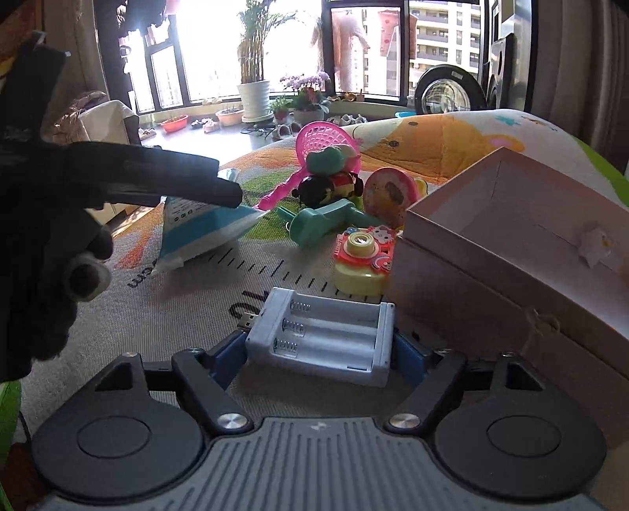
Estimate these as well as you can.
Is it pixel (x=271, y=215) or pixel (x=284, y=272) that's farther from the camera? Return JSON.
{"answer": "pixel (x=271, y=215)"}
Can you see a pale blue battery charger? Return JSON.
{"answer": true}
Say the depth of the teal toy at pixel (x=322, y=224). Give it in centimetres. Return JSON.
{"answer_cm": 23.3}
